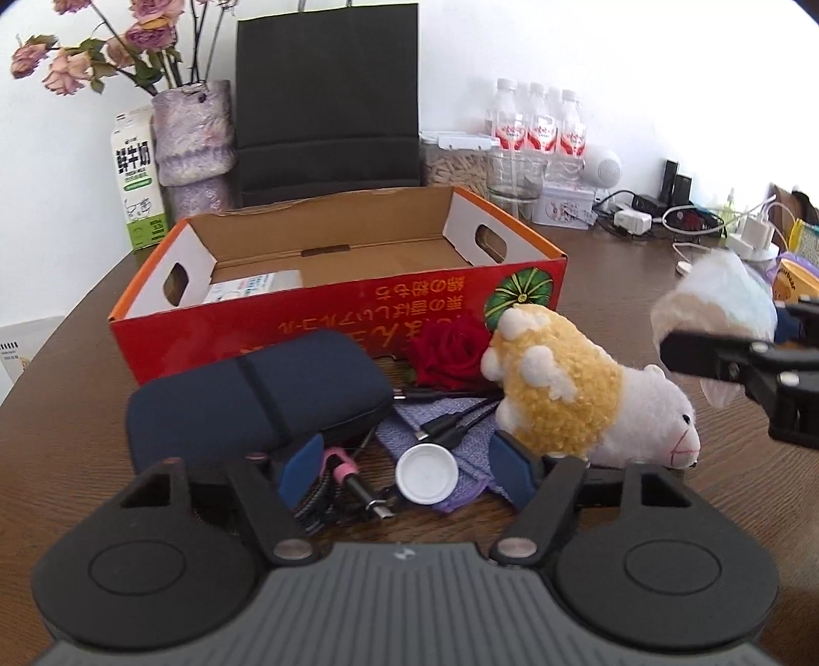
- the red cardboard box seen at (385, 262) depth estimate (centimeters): 41.6
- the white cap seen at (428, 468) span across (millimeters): 31
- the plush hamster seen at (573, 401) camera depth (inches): 6.1
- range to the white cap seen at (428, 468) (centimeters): 18.1
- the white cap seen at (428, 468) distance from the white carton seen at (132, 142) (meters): 0.612
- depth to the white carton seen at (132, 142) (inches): 16.2
